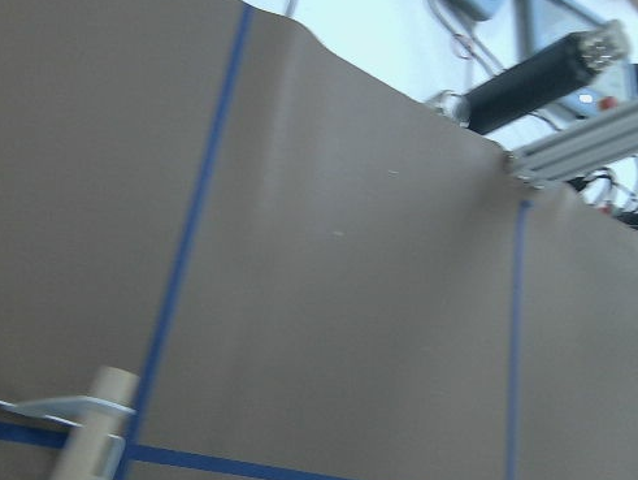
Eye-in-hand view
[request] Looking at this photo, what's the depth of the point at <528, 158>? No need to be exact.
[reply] about 0.70 metres
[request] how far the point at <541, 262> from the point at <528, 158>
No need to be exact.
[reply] about 0.13 metres
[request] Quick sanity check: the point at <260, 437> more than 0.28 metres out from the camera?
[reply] yep
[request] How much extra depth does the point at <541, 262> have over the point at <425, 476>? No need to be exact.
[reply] about 0.18 metres
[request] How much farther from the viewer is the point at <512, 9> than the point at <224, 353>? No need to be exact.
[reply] about 0.56 metres
